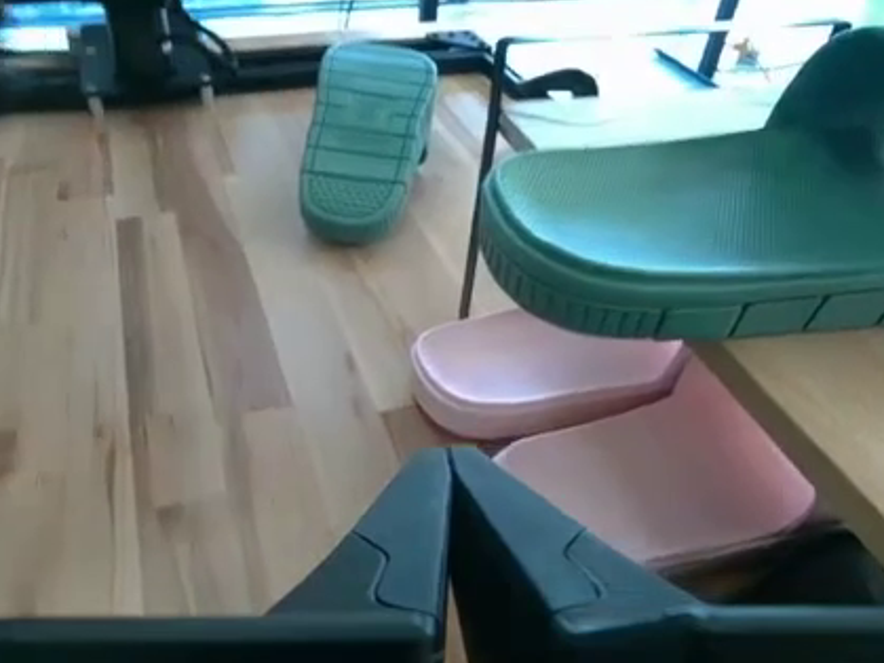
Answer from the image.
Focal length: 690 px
<question>Starting at the green slide seen at (378, 79) and applying the offset to the pale pink slide seen at (667, 474) twice, on which side of the pale pink slide seen at (667, 474) do you land, left or right?</question>
<answer>right</answer>
<question>If a pan meant to centre the pale pink slide seen at (667, 474) went the right way but far too far, which edge of the view would the pale pink slide seen at (667, 474) drift toward, left or right?</question>
<answer>left</answer>
